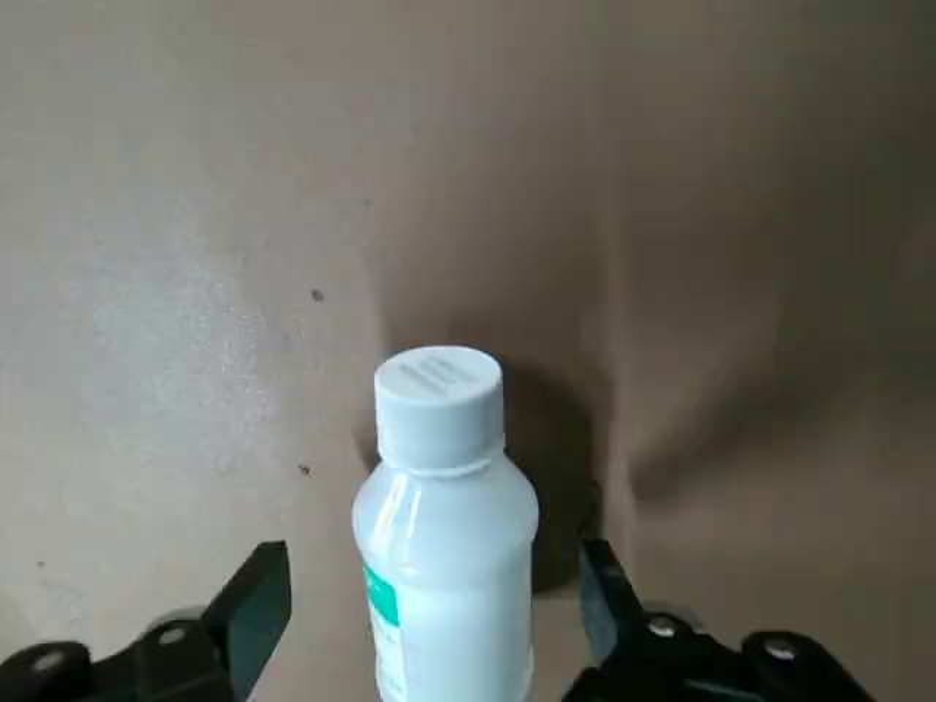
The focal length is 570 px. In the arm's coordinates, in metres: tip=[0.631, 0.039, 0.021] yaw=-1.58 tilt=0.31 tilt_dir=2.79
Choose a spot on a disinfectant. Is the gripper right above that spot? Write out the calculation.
Disinfectant: pixel (442, 541)
Spot straight below the gripper: (438, 551)
Error right in the picture ≈ 0.006 m
Error up in the picture ≈ 0.025 m
Picture right, in the arm's axes = (cos(yaw), sin(yaw)) = (cos(-1.58), sin(-1.58)) = (-0.009, -1.000)
Picture up, in the arm's axes = (-sin(yaw), cos(yaw)) = (1.000, -0.009)
Move = error right × picture right + error up × picture up = 0.006 × (-0.009, -1.000) + 0.025 × (1.000, -0.009) = (0.025, -0.006) m
New position = tip + move = (0.631, 0.039) + (0.025, -0.006) = (0.656, 0.033) m
Distance to move = √(0.025² + (-0.006)²) = 0.026 m
Lined up (within 0.02 m)? 0.026 ≥ 0.02, so no
